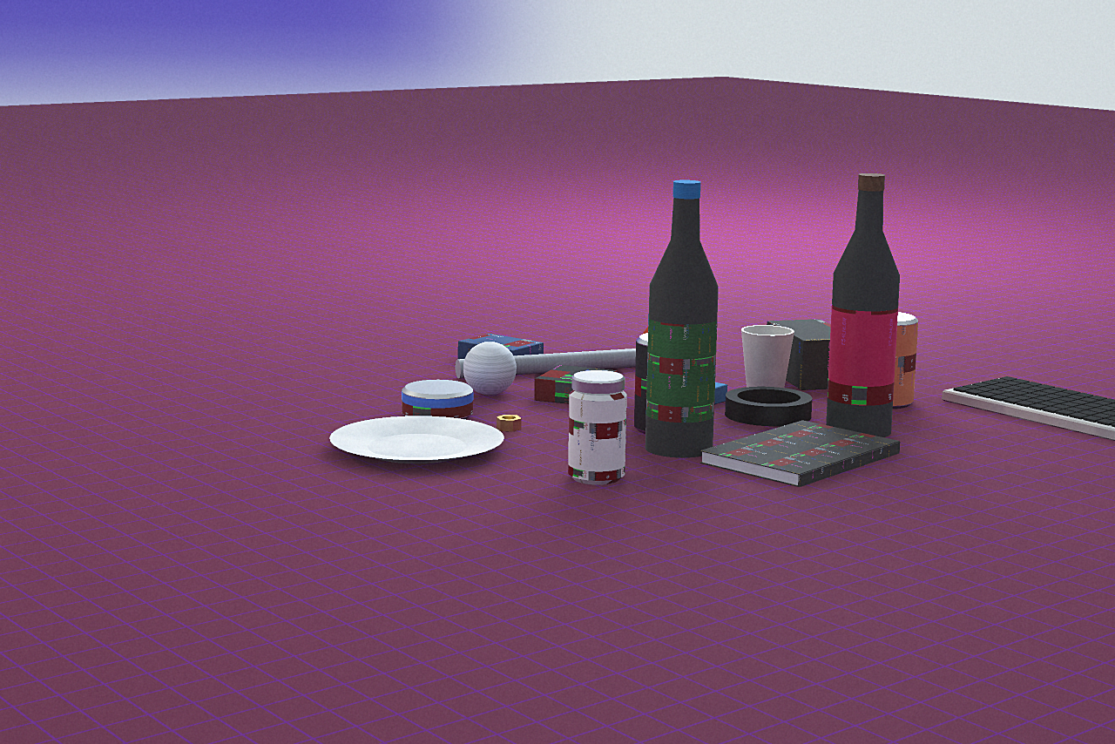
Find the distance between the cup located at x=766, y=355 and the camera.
Maybe 2.35 metres.

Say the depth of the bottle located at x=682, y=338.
Somewhere near 2.04 metres.

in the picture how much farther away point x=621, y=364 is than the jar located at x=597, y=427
Point x=621, y=364 sits 0.56 metres further back.

